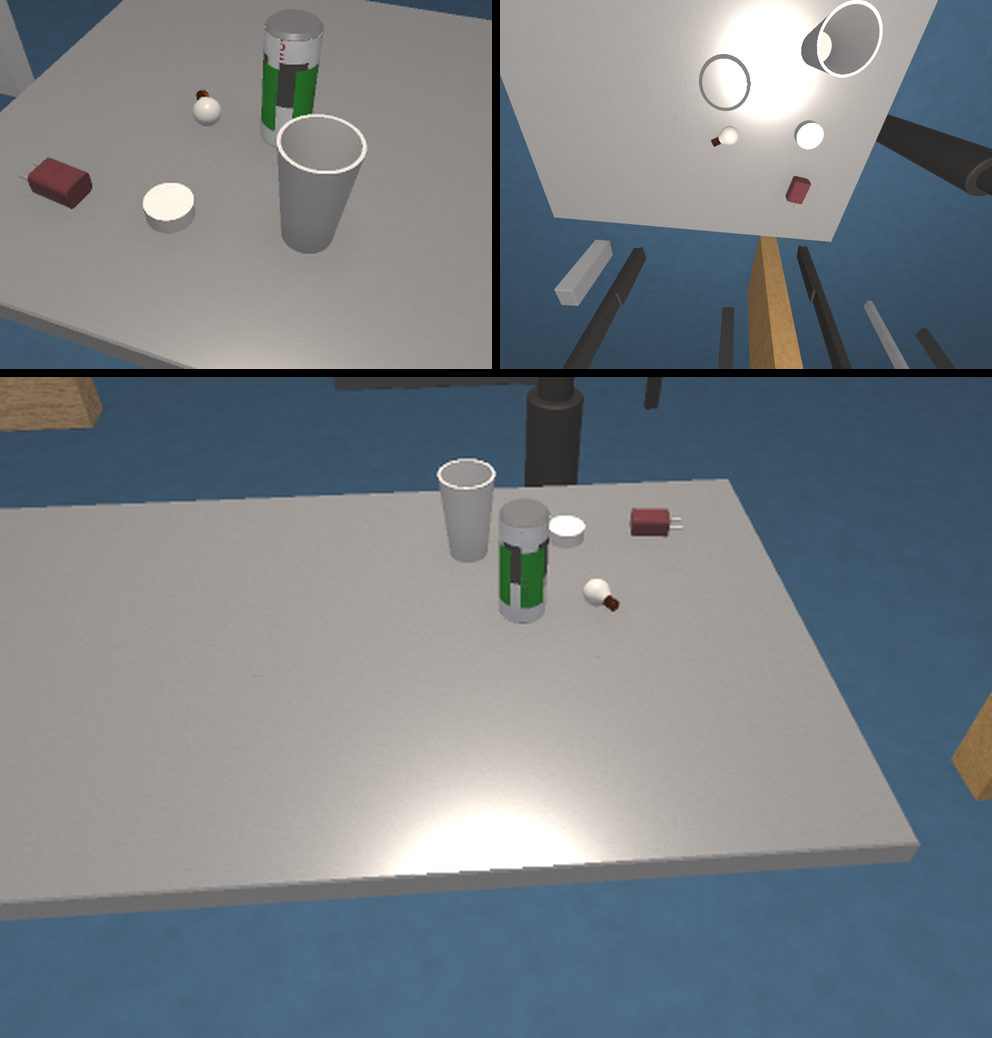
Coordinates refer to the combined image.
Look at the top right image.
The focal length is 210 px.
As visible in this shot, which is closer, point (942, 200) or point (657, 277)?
point (942, 200)

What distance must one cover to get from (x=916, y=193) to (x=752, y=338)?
1.450m

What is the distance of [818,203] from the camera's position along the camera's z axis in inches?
17.77

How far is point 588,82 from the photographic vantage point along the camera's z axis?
33.1 cm

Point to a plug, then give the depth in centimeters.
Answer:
(797, 190), 40.5 centimeters

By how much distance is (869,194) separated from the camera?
1.425 m

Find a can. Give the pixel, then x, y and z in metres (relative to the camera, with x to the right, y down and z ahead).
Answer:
(725, 82), at (-0.021, -0.102, 0.214)

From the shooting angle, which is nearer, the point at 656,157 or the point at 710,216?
the point at 656,157

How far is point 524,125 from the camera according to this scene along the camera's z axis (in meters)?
0.361

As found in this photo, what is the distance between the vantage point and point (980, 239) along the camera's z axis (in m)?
1.646

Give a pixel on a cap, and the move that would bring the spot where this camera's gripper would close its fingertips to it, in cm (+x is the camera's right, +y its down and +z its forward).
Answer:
(809, 135), offset (12.4, -13.2, 20.6)

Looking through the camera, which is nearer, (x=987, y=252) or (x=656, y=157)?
(x=656, y=157)

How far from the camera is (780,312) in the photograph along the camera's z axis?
1.073 meters

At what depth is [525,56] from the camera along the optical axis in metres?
0.312

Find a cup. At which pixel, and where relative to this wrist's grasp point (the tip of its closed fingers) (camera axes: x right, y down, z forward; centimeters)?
(844, 40), offset (14.6, -23.6, 12.3)

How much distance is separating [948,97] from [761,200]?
4.414 feet

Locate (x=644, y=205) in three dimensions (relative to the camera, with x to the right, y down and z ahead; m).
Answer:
(-0.212, 0.043, 0.445)

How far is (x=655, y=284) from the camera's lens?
182.5 centimetres

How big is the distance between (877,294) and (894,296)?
0.177 metres

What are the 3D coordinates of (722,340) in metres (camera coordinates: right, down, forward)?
(-0.195, 1.290, 1.762)

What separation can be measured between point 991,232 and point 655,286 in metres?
2.699

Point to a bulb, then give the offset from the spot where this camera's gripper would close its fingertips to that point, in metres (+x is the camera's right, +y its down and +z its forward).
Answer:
(726, 136), offset (-0.014, -0.126, 0.193)
